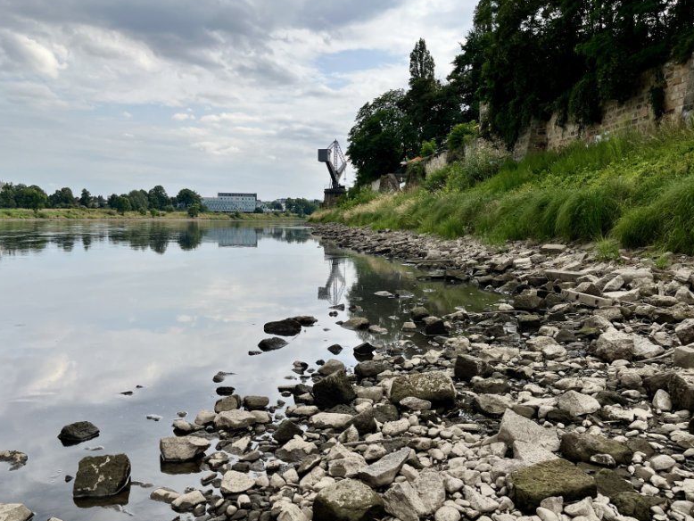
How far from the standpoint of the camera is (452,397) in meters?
3.14

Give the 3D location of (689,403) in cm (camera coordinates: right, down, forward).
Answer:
(197, 82, 263)

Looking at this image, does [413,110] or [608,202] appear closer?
[608,202]

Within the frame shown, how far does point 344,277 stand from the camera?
10.1 m

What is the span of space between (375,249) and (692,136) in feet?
29.6

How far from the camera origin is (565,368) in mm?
3672

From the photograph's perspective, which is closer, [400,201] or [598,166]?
[598,166]

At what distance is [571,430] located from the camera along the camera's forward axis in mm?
2666

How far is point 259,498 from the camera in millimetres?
2254

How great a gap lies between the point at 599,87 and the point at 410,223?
8011 mm

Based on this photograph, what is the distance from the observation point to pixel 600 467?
224 centimetres

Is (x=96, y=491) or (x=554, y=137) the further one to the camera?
(x=554, y=137)

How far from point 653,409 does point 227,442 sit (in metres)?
2.62

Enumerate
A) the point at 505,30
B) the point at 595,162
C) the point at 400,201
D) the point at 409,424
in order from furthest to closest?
1. the point at 400,201
2. the point at 505,30
3. the point at 595,162
4. the point at 409,424

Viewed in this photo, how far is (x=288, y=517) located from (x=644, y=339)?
334cm

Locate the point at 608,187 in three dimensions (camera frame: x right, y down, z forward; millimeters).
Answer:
(4853, -1347, 8482)

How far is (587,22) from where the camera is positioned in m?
16.8

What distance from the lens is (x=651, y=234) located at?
6.94 metres

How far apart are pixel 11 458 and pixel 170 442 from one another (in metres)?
0.93

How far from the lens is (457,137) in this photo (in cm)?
2744

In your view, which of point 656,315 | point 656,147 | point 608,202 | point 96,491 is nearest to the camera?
point 96,491

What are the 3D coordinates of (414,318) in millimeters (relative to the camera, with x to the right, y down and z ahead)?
(845, 734, 5747)

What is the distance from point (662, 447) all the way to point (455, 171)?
63.8ft
